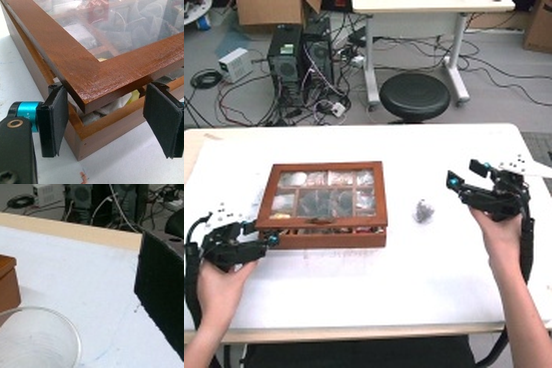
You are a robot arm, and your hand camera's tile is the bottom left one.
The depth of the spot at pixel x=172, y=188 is 218.0 centimeters.
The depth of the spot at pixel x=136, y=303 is 34.7 centimeters.
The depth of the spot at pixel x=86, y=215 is 169.6 centimeters.
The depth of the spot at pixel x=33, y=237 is 46.7 centimeters.
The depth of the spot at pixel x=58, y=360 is 21.3 centimeters.
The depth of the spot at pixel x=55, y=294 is 35.9 centimeters.
